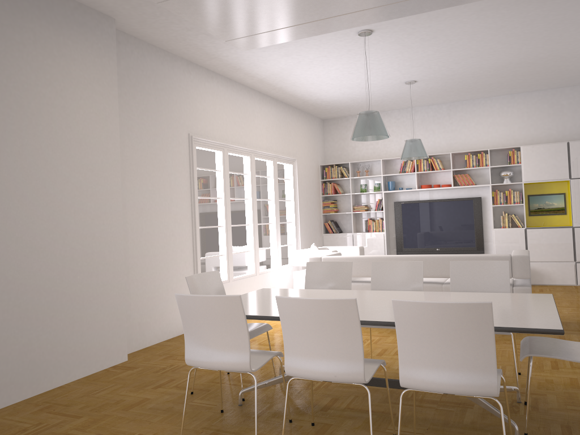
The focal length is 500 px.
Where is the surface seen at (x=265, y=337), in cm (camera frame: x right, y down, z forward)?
(-29, 151, 583)

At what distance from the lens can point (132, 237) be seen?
5.50 metres

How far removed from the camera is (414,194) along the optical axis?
10.1 m

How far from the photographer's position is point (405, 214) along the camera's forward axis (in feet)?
33.0

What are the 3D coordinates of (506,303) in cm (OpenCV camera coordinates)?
(145, 65, 336)

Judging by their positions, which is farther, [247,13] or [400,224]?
[400,224]

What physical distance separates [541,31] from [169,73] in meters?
4.58

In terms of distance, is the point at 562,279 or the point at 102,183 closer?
the point at 102,183

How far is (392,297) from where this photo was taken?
152 inches

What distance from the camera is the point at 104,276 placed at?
192 inches

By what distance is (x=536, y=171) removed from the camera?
8.86 metres

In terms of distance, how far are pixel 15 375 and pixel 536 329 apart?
12.4 feet

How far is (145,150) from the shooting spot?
18.9ft

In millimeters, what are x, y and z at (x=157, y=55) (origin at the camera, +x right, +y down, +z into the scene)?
(-1594, -1814, 6026)

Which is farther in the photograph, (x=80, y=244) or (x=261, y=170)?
(x=261, y=170)

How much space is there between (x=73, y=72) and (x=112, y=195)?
121cm

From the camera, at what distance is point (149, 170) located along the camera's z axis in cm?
579

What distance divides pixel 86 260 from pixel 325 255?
3099 mm

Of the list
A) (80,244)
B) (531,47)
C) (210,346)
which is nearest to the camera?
(210,346)

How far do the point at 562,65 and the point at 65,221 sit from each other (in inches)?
285

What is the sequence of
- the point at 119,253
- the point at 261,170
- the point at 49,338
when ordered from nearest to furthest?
1. the point at 49,338
2. the point at 119,253
3. the point at 261,170

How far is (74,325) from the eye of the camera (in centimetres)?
452

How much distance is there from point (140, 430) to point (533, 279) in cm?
767
